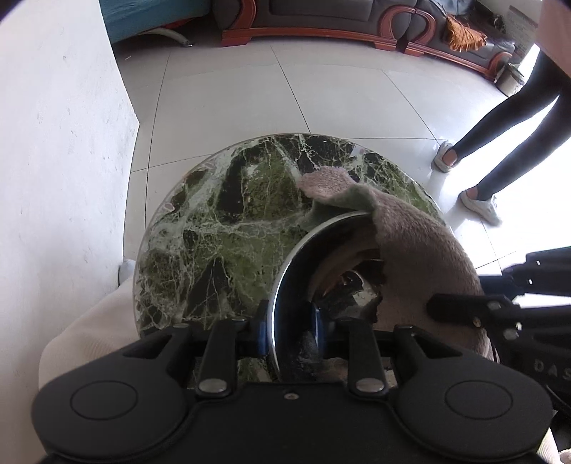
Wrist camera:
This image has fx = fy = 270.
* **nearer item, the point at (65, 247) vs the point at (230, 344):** The point at (230, 344).
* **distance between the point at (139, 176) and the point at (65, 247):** 19.5 inches.
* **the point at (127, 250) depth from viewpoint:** 28.3 inches.
